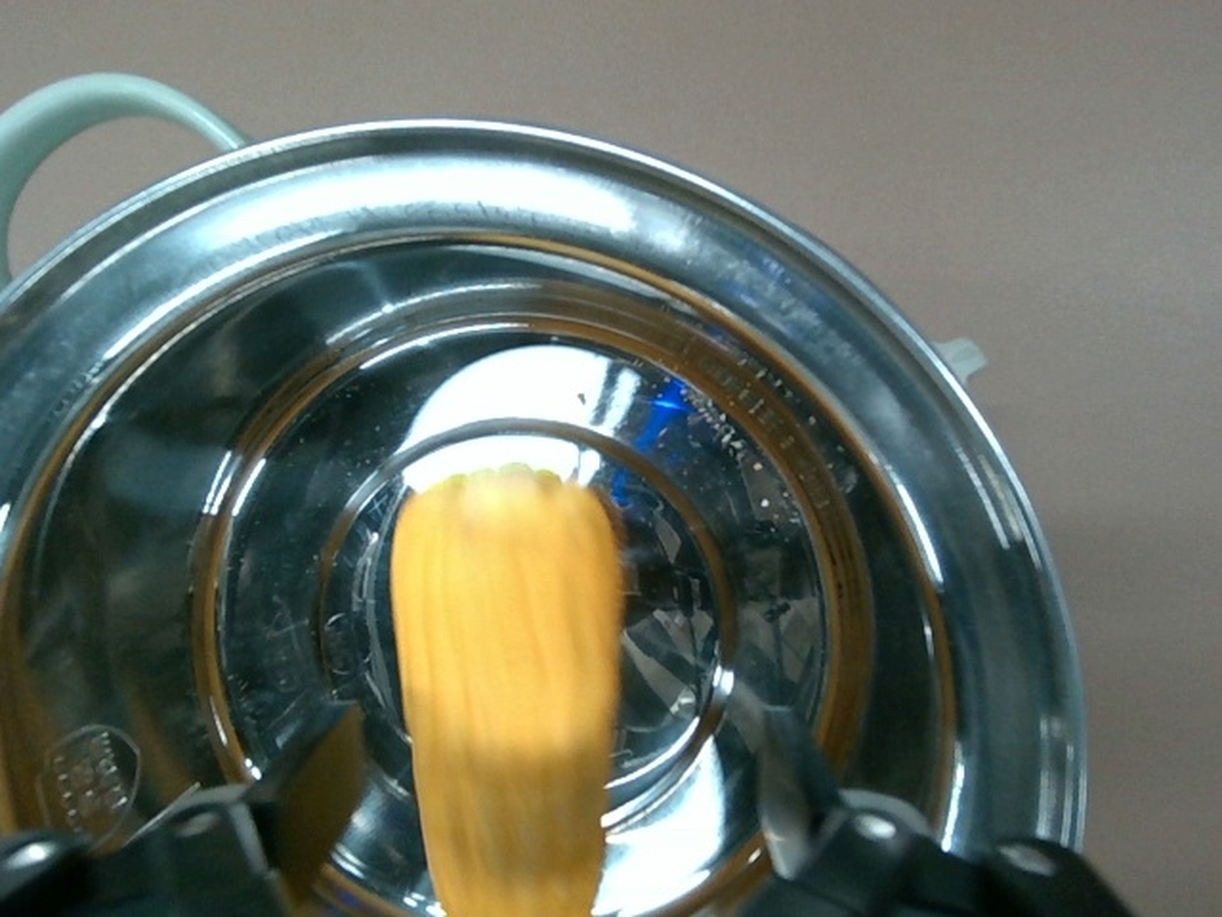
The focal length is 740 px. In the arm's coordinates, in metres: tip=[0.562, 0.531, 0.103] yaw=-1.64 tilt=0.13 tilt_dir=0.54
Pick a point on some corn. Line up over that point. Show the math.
Corn: pixel (508, 671)
Spot straight below the gripper: (569, 724)
Error right in the image ≈ -0.013 m
Error up in the image ≈ 0.013 m
Image right, in the arm's axes = (cos(yaw), sin(yaw)) = (cos(-1.64), sin(-1.64)) = (-0.069, -0.998)
Image up, in the arm's axes = (-sin(yaw), cos(yaw)) = (0.998, -0.069)
Move = error right × image right + error up × image up = -0.013 × (-0.069, -0.998) + 0.013 × (0.998, -0.069) = (0.014, 0.012) m
Goal = tip + move = (0.562, 0.531) + (0.014, 0.012) = (0.576, 0.543) m
Distance to move = √(0.014² + 0.012²) = 0.018 m
Lined up already (within 0.02 m)? 0.018 < 0.02, so yes
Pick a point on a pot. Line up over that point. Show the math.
Pot: pixel (917, 478)
Spot straight below the gripper: (569, 724)
Error right in the image ≈ 0.070 m
Error up in the image ≈ 0.056 m
Image right, in the arm's axes = (cos(yaw), sin(yaw)) = (cos(-1.64), sin(-1.64)) = (-0.069, -0.998)
Image up, in the arm's axes = (-sin(yaw), cos(yaw)) = (0.998, -0.069)
Move = error right × image right + error up × image up = 0.070 × (-0.069, -0.998) + 0.056 × (0.998, -0.069) = (0.051, -0.074) m
Goal = tip + move = (0.562, 0.531) + (0.051, -0.074) = (0.613, 0.457) m
Distance to move = √(0.051² + (-0.074)²) = 0.090 m
Lined up already (within 0.02 m)? 0.090 ≥ 0.02, so no
